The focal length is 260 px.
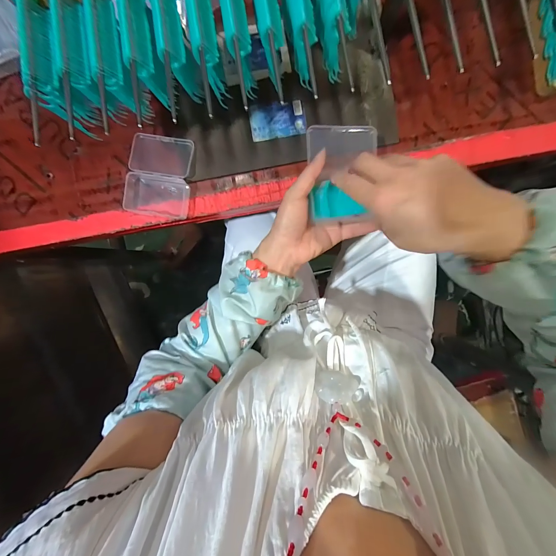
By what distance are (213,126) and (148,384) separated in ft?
1.082

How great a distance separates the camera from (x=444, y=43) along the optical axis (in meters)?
0.358

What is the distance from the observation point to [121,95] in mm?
236

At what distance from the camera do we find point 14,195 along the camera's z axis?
37.7cm

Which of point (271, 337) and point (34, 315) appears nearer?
point (271, 337)

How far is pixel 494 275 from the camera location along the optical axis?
0.641 ft

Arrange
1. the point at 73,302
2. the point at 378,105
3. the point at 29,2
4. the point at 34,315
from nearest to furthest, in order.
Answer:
the point at 29,2, the point at 378,105, the point at 34,315, the point at 73,302

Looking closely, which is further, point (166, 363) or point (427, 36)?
point (427, 36)

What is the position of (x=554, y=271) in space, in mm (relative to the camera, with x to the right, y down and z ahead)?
(180, -4, 173)

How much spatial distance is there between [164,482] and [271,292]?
0.184 metres

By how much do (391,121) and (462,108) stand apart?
10.1cm

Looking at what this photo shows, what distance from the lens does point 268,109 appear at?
36.0 cm

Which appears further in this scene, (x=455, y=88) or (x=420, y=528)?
(x=455, y=88)

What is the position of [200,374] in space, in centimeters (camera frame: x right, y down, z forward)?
(-8.6, 10.7, 29.2)

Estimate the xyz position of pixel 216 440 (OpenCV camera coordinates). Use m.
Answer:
(-0.042, 0.111, 0.181)

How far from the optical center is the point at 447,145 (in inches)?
14.20

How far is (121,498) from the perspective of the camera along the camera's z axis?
0.157m

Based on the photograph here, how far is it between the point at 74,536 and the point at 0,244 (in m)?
0.471

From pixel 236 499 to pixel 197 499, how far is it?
0.073 feet

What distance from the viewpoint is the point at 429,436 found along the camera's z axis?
0.632 ft

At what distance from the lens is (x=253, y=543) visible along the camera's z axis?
0.137 meters

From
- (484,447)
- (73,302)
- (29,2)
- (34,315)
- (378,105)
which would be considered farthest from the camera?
(73,302)

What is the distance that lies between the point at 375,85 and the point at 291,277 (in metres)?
0.281
